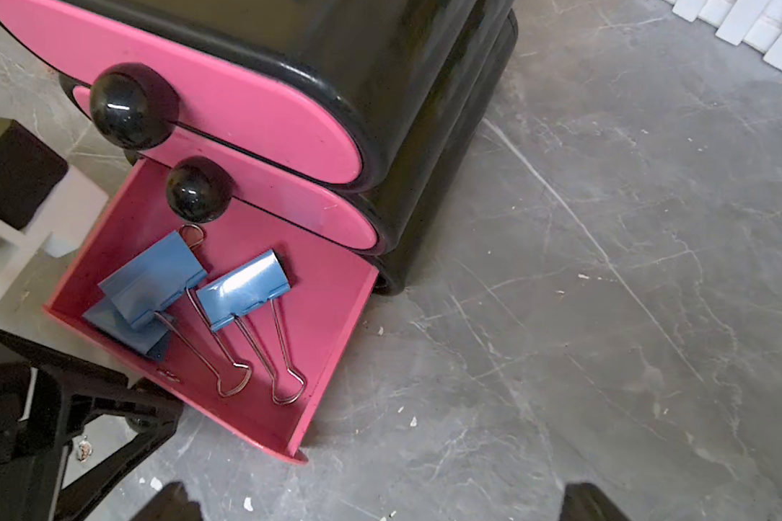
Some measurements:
Which one, the black knob at <132, 94> or the blue clip at <257, 280>, is not the leftmost of the two?
(a) the black knob (b) the blue clip
b

If the image were flipped only top to bottom, which side of the black knob at <132, 94> would the blue clip at <257, 280> be on, left or right?
(a) right (b) left
a

